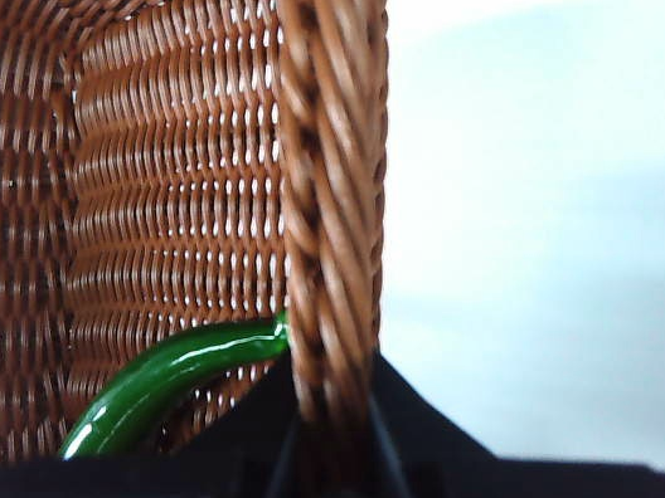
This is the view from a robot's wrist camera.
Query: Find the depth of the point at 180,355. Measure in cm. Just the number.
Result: 14.7
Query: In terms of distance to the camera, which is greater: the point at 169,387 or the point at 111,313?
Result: point at 111,313
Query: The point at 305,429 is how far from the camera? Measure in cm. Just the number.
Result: 9.3
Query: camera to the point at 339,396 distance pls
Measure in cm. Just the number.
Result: 9.7
